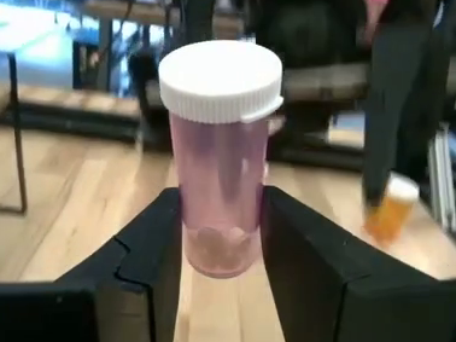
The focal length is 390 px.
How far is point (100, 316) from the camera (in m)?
0.04
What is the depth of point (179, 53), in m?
0.09
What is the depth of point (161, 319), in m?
0.07
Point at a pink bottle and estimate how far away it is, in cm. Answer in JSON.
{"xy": [220, 74], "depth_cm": 8.2}
